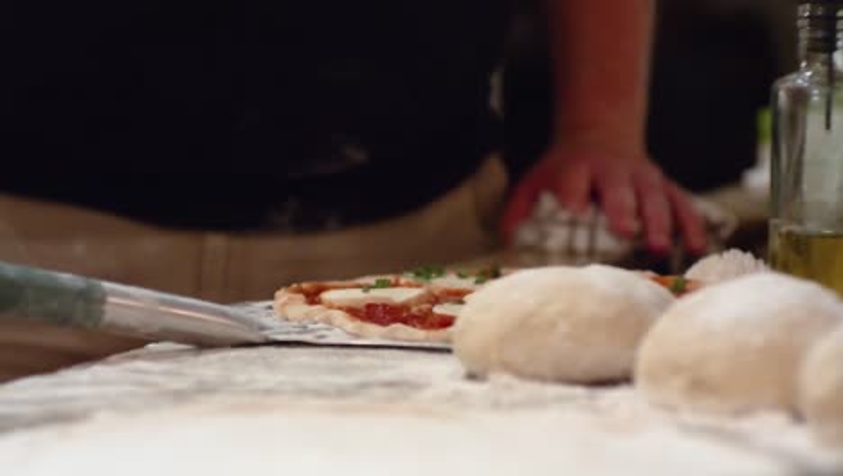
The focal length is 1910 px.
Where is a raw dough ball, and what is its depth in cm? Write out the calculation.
Location: (559, 323)
Edges: (453, 338), (672, 300)
Size in pixels = √((672 − 453)² + (338 − 300)²) = 222 px
Actual size ≈ 11.5 cm
Depth = focal length × actual size ÷ size in pixels = 1910 × 11.5 ÷ 222 = 98.9 cm
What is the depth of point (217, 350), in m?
1.110
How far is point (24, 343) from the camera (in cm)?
140.3
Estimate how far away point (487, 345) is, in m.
0.997
